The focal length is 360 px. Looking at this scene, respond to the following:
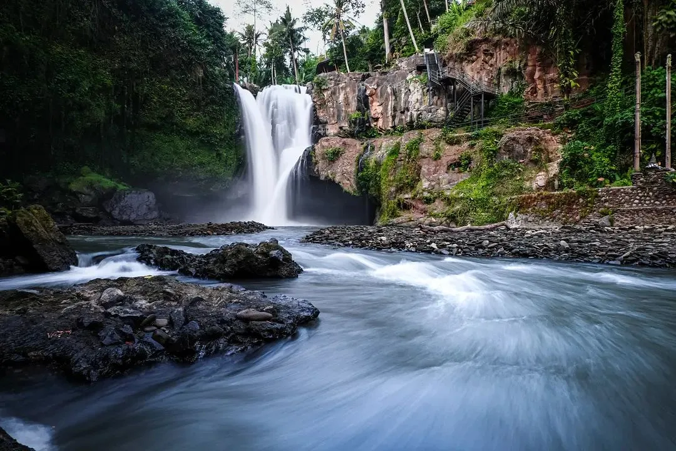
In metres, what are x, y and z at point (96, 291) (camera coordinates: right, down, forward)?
(-2.92, 0.80, 4.37)

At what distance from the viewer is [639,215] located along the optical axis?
11000 millimetres

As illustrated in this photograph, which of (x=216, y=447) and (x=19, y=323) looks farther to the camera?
(x=19, y=323)

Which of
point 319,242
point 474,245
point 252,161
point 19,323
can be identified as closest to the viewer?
point 19,323

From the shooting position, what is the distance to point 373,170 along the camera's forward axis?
62.4ft

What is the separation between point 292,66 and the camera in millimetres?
46781

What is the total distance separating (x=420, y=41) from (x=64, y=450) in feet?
104

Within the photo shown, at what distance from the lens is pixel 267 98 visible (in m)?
27.5

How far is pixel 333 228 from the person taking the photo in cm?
1462

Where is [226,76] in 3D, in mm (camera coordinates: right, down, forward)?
(-7923, -10586, 25688)

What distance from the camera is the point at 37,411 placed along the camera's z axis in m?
2.32

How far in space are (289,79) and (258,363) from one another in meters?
48.2

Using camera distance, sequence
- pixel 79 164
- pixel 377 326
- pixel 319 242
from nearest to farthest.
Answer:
pixel 377 326 → pixel 319 242 → pixel 79 164

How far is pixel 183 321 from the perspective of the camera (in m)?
3.44

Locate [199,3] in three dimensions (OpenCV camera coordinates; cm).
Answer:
(-1019, -1639, 2675)

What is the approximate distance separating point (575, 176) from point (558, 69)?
8.41 metres

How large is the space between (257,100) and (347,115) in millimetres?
7287

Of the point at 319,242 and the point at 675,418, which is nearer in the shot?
the point at 675,418

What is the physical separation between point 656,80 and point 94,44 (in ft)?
86.7

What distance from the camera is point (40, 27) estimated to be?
57.9ft

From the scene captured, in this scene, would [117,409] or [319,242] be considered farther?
[319,242]

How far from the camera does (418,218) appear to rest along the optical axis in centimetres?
1619

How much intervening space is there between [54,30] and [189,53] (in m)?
7.08
